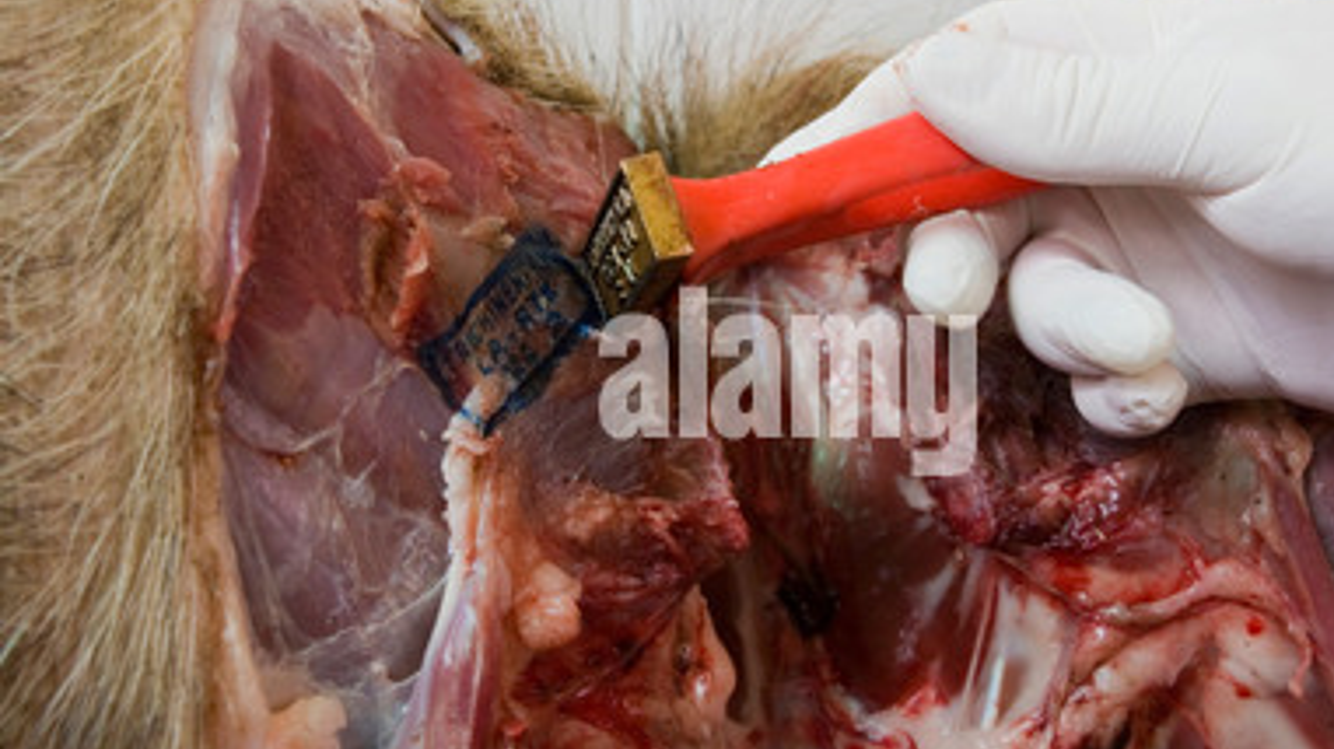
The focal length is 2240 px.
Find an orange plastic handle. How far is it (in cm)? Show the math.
Location: (835, 194)
Edges: (688, 225), (1038, 183)
Size in the image = sqrt((1038 - 688)**2 + (225 - 183)**2) = 353 px
Actual size ~ 7.5 cm
Distance from the camera = focal length * actual size / size in the image = 2240 * 7.5 / 353 = 47.6 cm
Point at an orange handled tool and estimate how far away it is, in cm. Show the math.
Location: (691, 246)
Edges: (418, 351), (957, 148)
Size in the image = sqrt((957 - 418)**2 + (351 - 148)**2) = 576 px
Actual size ~ 12.0 cm
Distance from the camera = focal length * actual size / size in the image = 2240 * 12.0 / 576 = 46.7 cm
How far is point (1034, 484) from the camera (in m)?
0.511
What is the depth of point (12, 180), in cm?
45.1
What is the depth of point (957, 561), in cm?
51.3
